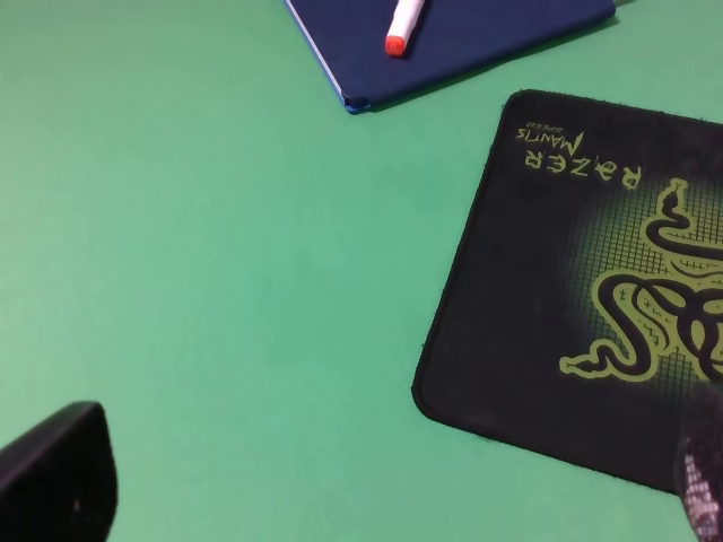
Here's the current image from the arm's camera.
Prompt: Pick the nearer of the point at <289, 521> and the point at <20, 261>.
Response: The point at <289, 521> is closer.

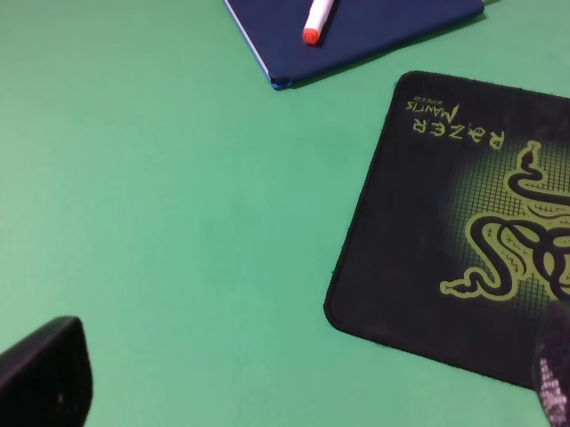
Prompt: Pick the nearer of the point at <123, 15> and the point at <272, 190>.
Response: The point at <272, 190> is closer.

